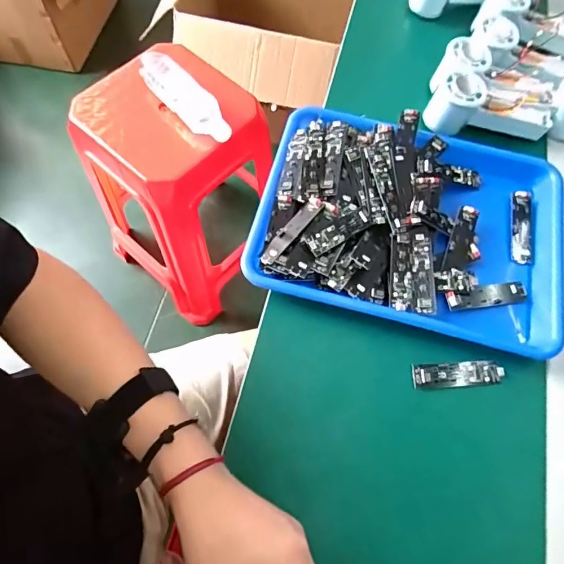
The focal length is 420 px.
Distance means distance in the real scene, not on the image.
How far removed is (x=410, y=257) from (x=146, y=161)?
556mm

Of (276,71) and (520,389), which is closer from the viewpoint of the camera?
(520,389)

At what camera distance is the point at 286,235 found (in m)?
0.454

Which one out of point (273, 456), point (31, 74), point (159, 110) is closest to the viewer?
point (273, 456)

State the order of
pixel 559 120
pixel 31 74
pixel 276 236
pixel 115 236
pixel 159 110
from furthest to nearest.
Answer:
pixel 31 74 > pixel 115 236 > pixel 159 110 > pixel 559 120 > pixel 276 236

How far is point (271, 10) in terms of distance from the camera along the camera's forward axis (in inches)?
53.53

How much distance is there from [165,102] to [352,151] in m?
0.513

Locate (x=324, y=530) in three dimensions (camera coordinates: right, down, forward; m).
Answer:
(0.038, 0.225, 0.378)

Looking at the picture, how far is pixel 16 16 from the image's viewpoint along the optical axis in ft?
4.418

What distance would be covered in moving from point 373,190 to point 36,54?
156.5 centimetres

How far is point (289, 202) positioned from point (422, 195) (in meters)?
0.151

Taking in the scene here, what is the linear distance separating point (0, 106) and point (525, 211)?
1873 mm

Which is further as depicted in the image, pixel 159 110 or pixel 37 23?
pixel 37 23

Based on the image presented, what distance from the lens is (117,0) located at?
5.641ft

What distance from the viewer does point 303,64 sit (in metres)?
1.101

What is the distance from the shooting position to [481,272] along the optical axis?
464mm

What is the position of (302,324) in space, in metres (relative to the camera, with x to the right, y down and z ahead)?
(0.021, 0.043, 0.431)

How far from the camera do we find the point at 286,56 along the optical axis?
110.3 cm

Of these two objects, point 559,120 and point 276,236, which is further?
point 559,120

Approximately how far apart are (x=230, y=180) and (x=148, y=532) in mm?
1054

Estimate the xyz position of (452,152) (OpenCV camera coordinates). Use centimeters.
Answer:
(20.5, -15.6, 50.4)

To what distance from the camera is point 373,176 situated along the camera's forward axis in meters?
0.468

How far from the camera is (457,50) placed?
1.713 ft
